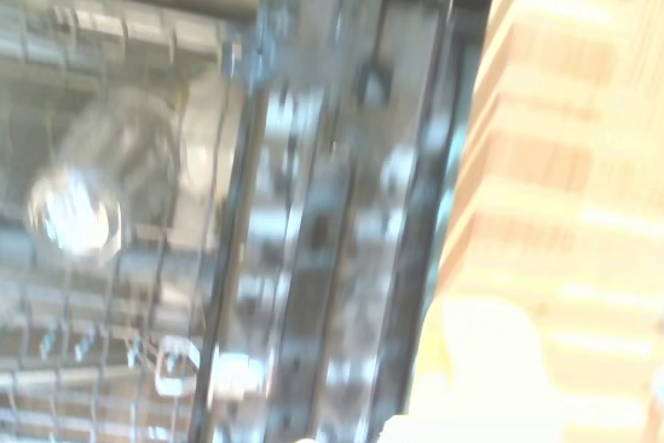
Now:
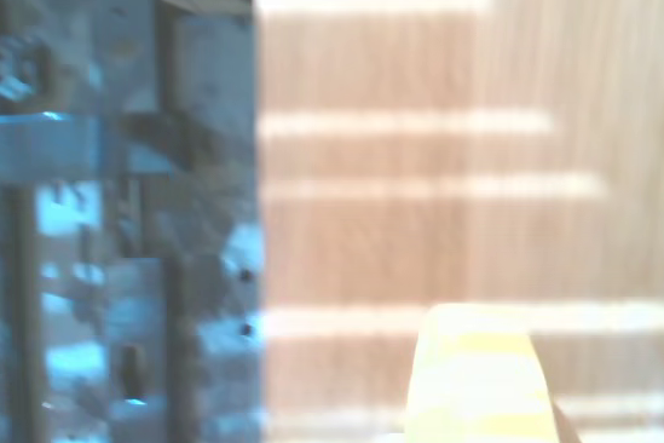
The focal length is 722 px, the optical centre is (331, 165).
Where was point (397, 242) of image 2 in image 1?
[554, 159]
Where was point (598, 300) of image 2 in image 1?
[640, 213]
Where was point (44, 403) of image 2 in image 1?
[242, 245]
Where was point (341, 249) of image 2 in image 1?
[527, 157]
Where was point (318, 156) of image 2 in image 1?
[527, 104]
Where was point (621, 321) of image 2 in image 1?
[649, 226]
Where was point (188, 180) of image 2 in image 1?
[373, 115]
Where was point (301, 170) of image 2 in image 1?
[518, 109]
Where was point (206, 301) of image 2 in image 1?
[365, 196]
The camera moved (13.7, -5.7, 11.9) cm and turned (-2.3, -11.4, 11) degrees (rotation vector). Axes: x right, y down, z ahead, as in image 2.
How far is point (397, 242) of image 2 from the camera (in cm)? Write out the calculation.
In image 1: (554, 159)
Lens distortion: small
With the camera's turn undone = (554, 159) rotated by (2.3, 11.4, -11) degrees = (715, 67)
Disparity in x = 715 - 397 = 318 px
Pixels from centre = 715 - 331 = 384 px
Depth = (focal length × move right - pixels from centre × move ahead) / disparity = (722 × 13.7 - 384 × 11.9) / 318 = (9891.4 - 4569.6) / 318 = 5321.8 / 318 = 16.7 cm
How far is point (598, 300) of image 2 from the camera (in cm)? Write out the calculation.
In image 1: (640, 213)
Lens distortion: small
With the camera's turn undone = (640, 213) rotated by (2.3, 11.4, -11) degrees = (829, 106)
Disparity in x = 829 - 598 = 231 px
Pixels from centre = 829 - 331 = 498 px
Depth = (focal length × move right - pixels from centre × move ahead) / disparity = (722 × 13.7 - 498 × 11.9) / 231 = (9891.4 - 5926.2) / 231 = 3965.2 / 231 = 17.2 cm
